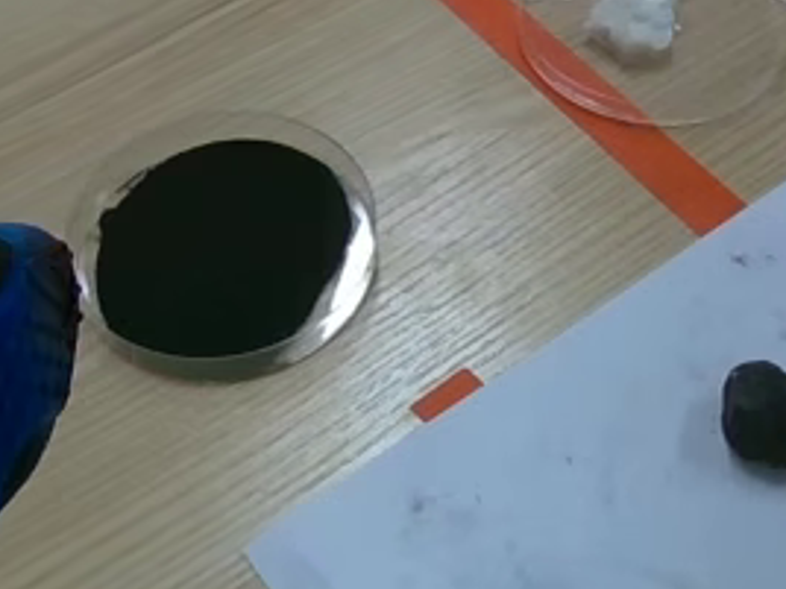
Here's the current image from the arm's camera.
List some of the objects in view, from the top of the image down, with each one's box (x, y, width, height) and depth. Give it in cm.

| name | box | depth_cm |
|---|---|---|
| petri dish | [67, 111, 311, 270] | 33.6 |
| black powder | [94, 141, 258, 217] | 33.5 |

